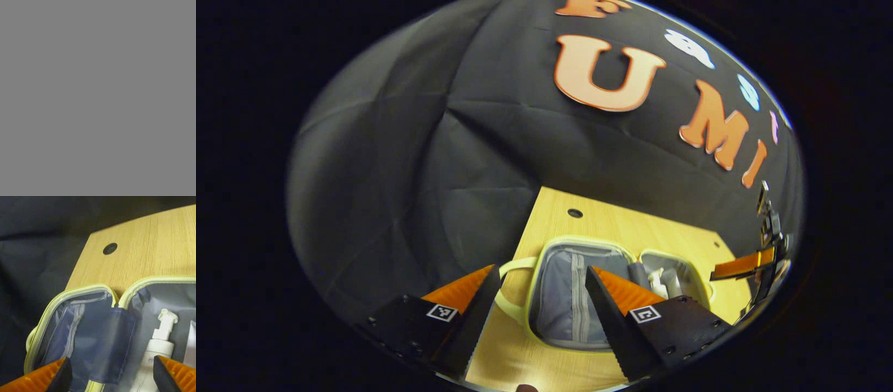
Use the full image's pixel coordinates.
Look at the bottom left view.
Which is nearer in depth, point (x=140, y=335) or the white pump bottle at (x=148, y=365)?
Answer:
The white pump bottle at (x=148, y=365)
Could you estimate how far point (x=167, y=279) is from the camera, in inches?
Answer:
11.5 inches
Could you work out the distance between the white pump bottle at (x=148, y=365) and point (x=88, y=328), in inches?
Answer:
6.7 inches
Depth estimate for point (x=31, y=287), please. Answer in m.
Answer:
0.805 meters
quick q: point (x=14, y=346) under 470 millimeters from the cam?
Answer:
No
